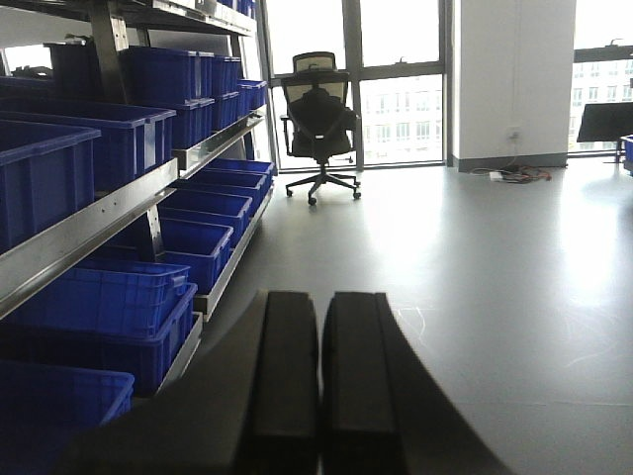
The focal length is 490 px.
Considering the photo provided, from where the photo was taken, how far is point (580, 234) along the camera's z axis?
8.903 feet

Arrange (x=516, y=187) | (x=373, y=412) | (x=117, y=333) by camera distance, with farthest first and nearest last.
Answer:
(x=516, y=187) > (x=117, y=333) > (x=373, y=412)

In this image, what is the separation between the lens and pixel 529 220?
117.72 inches

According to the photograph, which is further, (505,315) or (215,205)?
(215,205)

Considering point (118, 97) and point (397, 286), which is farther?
point (397, 286)

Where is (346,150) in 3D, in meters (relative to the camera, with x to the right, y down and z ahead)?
(0.289, -0.477, 3.639)

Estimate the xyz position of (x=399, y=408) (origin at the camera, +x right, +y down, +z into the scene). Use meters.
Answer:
(0.015, 0.031, 0.080)

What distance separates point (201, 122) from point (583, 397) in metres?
1.51

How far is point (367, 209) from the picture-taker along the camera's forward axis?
3.43 m

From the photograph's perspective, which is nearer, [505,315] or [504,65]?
[505,315]

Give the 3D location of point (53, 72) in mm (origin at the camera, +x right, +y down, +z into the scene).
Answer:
(-796, -446, 1548)

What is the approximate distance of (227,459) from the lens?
2.49 inches

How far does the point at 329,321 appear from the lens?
0.12 metres

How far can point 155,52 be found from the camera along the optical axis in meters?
1.51

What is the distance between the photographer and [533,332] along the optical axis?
1.81 meters

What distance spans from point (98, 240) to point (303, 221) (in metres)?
2.28

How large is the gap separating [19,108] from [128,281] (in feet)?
2.02

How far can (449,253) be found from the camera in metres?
2.57

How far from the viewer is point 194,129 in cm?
168.2

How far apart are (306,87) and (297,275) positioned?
1.64m

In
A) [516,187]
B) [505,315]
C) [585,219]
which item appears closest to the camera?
[505,315]

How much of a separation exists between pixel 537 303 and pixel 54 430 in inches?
69.48

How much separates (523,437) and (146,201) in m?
1.19
